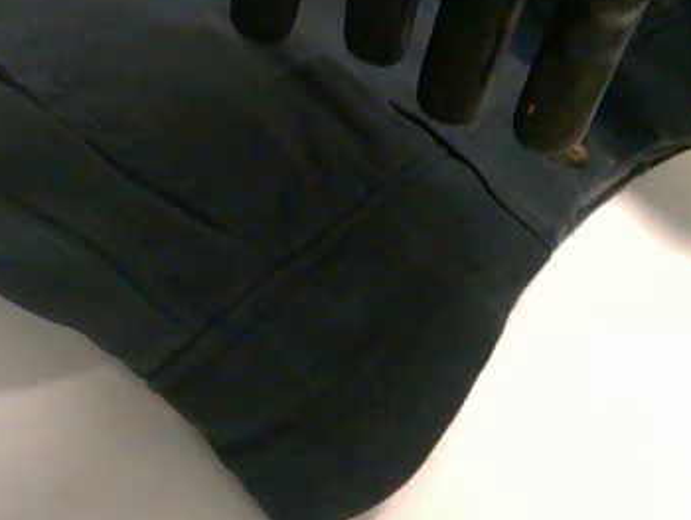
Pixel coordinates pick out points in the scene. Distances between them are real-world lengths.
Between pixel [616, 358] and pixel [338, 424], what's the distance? approx. 10 cm
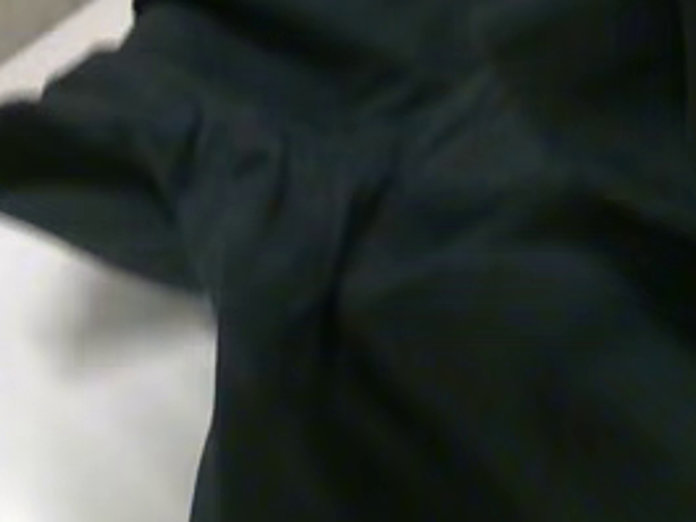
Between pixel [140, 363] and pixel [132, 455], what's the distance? approx. 4 cm
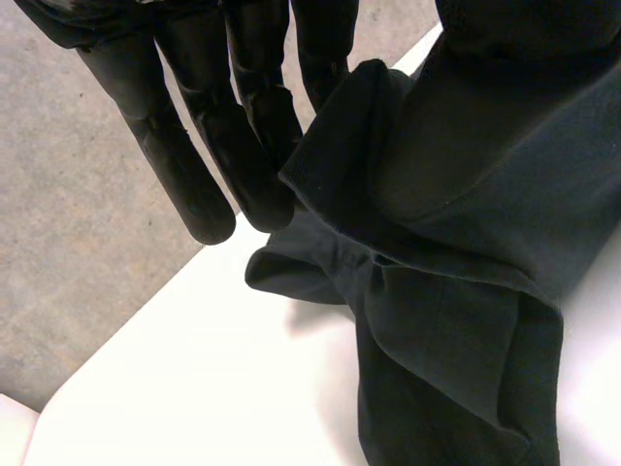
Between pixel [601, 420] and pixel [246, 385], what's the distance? approx. 26 cm
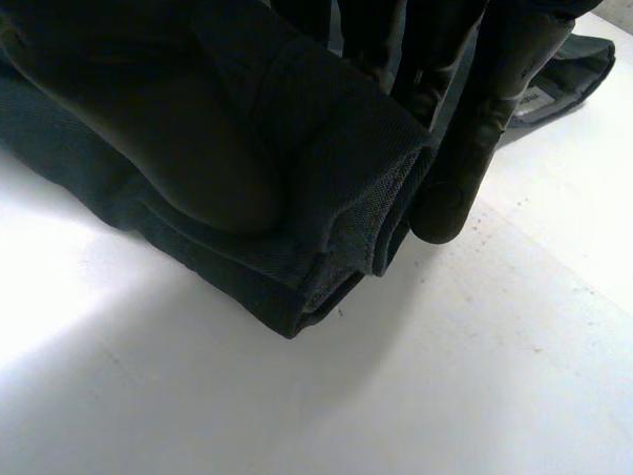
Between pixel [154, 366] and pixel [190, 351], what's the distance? approx. 1 cm
